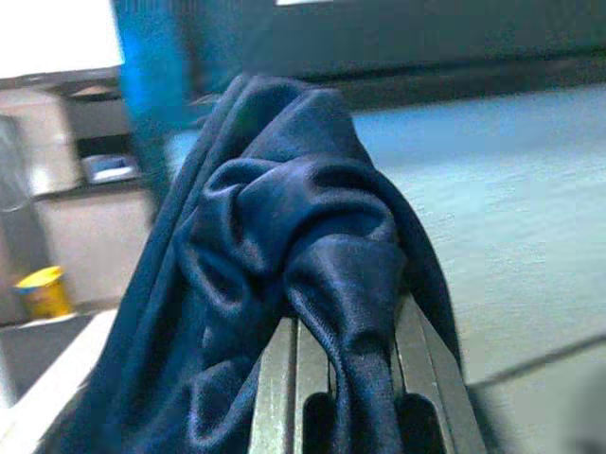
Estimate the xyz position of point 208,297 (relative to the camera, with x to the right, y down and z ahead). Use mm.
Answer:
(-24, 19, 97)

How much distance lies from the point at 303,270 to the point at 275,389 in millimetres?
24

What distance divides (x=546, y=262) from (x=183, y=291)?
1.409 ft

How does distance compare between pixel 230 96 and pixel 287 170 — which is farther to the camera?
pixel 230 96

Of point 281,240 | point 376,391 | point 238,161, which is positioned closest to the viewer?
point 376,391

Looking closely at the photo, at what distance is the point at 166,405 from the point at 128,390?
0.017 metres

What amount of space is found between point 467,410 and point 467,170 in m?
0.343

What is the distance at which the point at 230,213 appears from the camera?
0.099m

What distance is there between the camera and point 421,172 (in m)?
0.364

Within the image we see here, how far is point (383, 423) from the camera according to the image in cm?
6.5

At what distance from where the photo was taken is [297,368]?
7.0cm

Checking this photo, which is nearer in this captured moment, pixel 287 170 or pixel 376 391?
pixel 376 391

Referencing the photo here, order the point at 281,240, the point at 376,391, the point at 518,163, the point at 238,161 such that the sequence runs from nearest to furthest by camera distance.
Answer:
the point at 376,391 → the point at 281,240 → the point at 238,161 → the point at 518,163

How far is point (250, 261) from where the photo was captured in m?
0.091

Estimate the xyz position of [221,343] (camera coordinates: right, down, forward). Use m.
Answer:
(-0.021, 0.031, 0.098)

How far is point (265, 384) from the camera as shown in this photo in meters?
0.070

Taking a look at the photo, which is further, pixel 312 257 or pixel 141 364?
pixel 141 364

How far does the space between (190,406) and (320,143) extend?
0.259 ft

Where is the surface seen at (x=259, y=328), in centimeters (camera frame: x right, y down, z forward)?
(-1.1, 2.6, 9.2)

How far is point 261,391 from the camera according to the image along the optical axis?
69 millimetres

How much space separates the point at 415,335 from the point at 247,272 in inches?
1.62

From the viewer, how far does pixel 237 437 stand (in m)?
0.081

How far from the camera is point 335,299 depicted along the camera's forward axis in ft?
0.245
